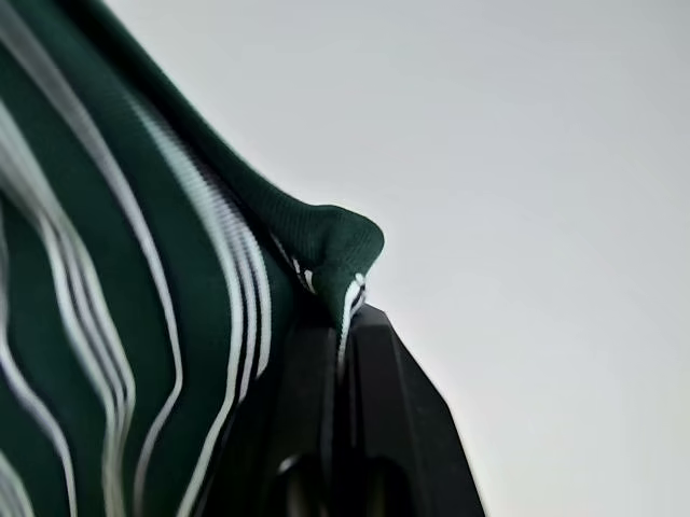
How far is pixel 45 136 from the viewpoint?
0.429 ft

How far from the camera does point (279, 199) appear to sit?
0.078 metres

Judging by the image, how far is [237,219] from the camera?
0.084 metres

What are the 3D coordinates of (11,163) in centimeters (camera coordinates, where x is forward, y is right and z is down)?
(13.2, -13.7, -4.7)

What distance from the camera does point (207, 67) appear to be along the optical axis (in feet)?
0.416

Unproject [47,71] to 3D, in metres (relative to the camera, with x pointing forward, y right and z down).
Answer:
(0.125, -0.116, -0.081)

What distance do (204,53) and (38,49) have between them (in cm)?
6.5

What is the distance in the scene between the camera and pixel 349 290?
0.076 m

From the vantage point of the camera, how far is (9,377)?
142 millimetres

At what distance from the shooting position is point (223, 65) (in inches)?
5.05

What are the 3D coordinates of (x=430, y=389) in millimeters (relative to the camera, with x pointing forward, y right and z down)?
(63, 17, 22)

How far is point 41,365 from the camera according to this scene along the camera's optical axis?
0.141 m

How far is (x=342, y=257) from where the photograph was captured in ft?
0.271

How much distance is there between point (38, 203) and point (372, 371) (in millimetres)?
158
